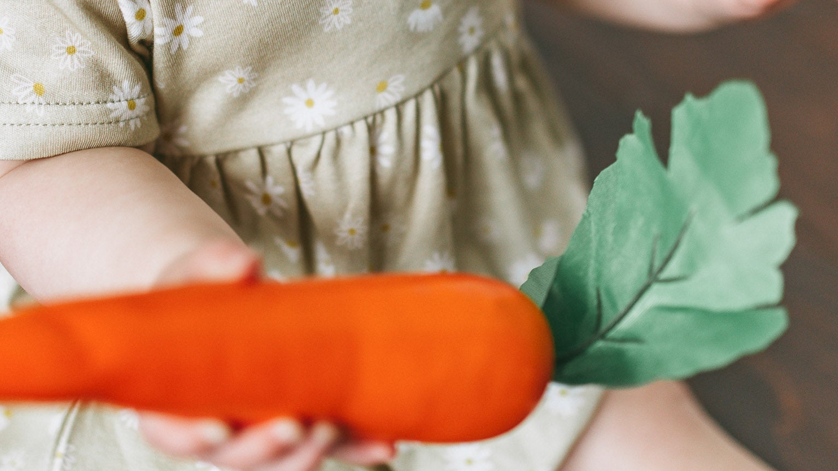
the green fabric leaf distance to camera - 520 millimeters
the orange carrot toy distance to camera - 483 millimeters
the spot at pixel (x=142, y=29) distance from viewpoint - 619 millimeters
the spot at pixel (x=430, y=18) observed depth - 674 millimeters
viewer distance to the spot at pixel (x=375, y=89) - 673 millimeters
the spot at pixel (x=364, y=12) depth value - 653 millimeters
